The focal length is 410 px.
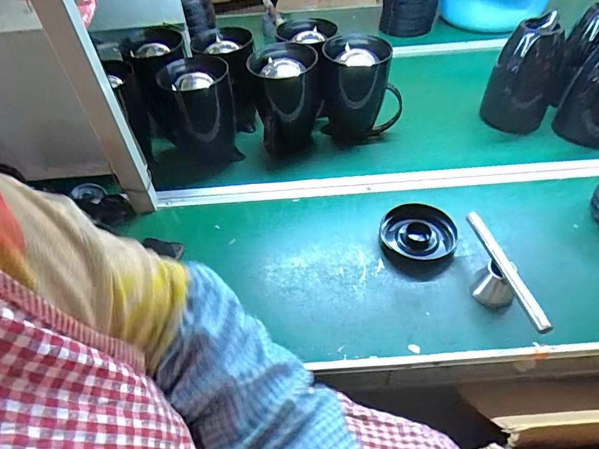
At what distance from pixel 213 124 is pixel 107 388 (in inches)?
25.04

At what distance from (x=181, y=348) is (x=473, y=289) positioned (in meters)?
0.472

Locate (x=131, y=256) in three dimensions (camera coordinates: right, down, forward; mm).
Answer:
(-126, 24, 307)

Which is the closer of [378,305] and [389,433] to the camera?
[389,433]

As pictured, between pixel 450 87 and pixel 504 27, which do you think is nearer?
pixel 450 87

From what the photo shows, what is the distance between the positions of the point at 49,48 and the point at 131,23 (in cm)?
74.1

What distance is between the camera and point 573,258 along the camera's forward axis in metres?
0.669

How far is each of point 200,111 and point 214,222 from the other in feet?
0.687

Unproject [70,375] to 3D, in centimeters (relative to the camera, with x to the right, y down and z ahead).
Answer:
(-11.9, 7.8, 21.2)

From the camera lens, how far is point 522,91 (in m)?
0.846

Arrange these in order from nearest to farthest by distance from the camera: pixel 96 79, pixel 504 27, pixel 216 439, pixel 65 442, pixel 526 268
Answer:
pixel 65 442 < pixel 216 439 < pixel 96 79 < pixel 526 268 < pixel 504 27

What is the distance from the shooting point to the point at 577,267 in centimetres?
65.9

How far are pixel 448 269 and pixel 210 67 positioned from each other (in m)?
0.551

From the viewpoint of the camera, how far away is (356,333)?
0.585 meters

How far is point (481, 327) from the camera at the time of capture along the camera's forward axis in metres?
0.584

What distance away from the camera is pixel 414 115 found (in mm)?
924

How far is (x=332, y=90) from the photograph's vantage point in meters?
0.838

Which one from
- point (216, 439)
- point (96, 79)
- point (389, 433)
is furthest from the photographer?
point (96, 79)

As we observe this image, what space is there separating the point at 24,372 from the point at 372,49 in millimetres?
781

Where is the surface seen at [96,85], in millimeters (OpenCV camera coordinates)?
(-290, -198, 586)

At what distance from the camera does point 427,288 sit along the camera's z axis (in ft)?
2.069

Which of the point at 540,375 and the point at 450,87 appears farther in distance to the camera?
the point at 450,87

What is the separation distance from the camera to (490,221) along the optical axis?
707mm
